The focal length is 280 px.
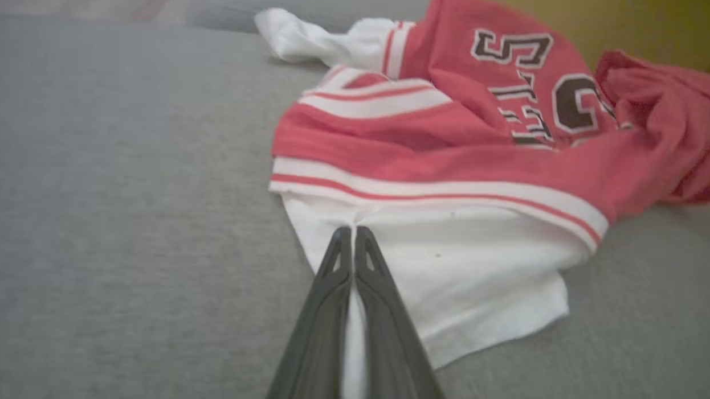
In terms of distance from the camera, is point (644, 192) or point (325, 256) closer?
point (325, 256)

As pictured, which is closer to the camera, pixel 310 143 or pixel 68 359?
pixel 68 359

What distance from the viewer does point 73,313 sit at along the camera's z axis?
0.281ft

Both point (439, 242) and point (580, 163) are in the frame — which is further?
point (580, 163)

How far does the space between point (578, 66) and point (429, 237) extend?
7.44 inches

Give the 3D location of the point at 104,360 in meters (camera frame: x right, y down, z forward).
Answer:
(-0.079, 0.051, 0.080)

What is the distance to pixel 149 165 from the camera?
4.97 inches

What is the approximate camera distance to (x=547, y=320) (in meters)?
0.115

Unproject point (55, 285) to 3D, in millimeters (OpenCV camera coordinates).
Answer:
(-104, 30, 89)

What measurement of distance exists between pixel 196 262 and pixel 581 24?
62.4cm

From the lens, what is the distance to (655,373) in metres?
0.117

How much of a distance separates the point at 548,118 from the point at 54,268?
281 millimetres

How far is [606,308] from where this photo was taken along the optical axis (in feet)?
0.431

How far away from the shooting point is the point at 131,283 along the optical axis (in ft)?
0.311

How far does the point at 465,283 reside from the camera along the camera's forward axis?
10.6 cm

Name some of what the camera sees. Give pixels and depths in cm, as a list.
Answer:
- red jersey [442, 147]: 14.5 cm

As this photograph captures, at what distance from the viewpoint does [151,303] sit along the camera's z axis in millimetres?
93

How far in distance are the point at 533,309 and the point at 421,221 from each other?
61mm
